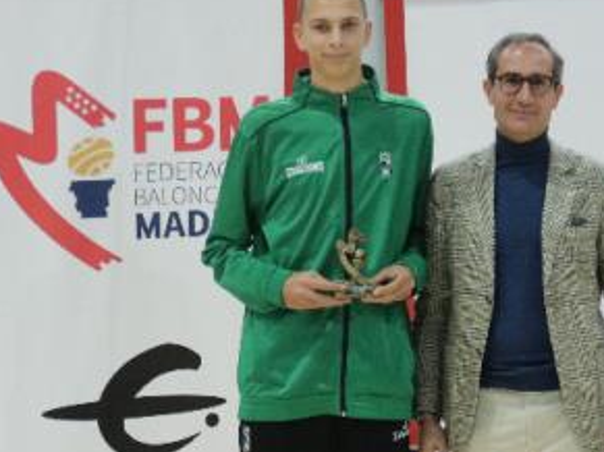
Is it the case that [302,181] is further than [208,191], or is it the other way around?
[208,191]

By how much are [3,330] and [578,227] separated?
1.49 m

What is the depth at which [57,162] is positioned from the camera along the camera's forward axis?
4480 mm

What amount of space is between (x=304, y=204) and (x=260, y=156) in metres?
0.14

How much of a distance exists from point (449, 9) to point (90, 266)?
3.45ft

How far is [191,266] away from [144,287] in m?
0.12

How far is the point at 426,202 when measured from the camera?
12.5 feet

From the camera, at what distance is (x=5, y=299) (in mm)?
4458

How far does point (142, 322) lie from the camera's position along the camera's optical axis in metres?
4.49

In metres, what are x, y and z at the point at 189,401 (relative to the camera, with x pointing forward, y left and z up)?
(4.51, 0.27, -0.42)

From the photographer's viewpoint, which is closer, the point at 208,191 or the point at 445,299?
the point at 445,299

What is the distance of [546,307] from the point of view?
366 cm

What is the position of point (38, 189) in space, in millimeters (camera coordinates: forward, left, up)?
(4474, 621, 84)

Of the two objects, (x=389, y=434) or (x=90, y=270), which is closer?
(x=389, y=434)

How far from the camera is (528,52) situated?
12.1 feet

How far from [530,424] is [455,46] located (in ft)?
3.66

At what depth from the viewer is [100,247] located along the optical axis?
448 cm

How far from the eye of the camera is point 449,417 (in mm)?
3725

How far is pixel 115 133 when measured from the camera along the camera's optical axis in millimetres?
4498

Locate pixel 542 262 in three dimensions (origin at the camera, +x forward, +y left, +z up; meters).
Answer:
(3.68, -0.48, -0.07)

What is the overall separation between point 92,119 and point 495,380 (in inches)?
51.5
